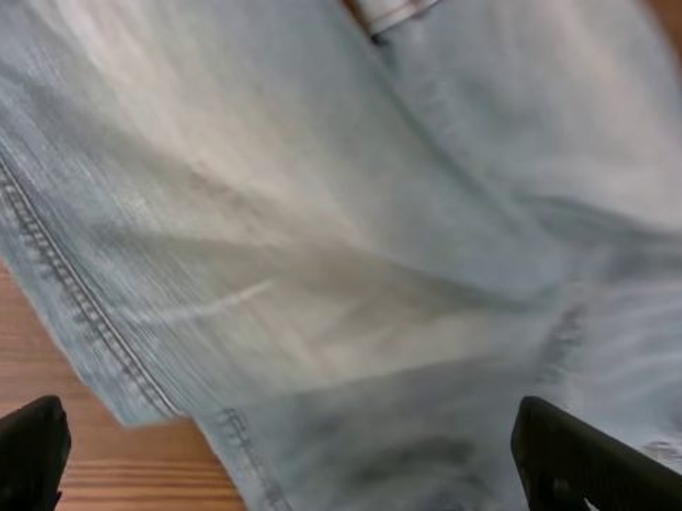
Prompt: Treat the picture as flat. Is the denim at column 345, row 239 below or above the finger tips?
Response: Above.

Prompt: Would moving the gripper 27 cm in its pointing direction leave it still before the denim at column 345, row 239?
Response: Nope.

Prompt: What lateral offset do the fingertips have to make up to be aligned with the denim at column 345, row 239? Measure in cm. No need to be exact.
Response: 3 to the right

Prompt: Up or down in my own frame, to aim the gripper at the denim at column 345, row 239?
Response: down

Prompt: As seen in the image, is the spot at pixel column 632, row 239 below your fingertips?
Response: Nope.

